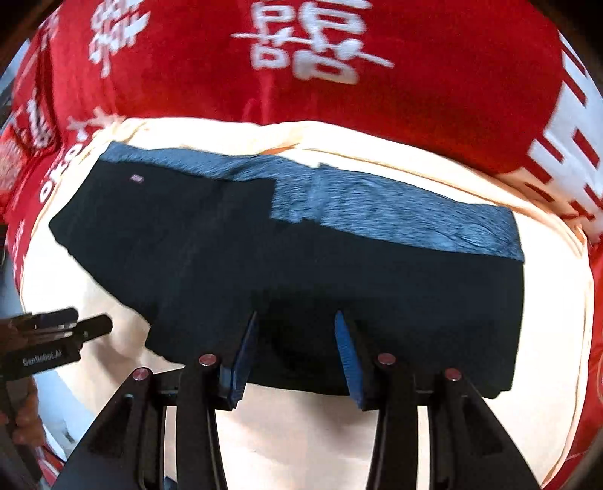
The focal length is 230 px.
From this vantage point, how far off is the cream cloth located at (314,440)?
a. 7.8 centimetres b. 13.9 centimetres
b.
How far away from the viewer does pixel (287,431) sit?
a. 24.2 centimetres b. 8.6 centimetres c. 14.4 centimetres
c.
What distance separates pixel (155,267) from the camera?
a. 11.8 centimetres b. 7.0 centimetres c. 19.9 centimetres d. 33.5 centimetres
c.
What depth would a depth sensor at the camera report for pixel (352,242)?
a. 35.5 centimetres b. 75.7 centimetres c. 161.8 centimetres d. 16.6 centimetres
d.
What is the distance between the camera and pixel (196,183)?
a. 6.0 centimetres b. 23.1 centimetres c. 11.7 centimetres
b.
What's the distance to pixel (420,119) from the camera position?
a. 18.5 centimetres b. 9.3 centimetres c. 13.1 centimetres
a.
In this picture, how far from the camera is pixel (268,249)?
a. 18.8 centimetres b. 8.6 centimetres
a.
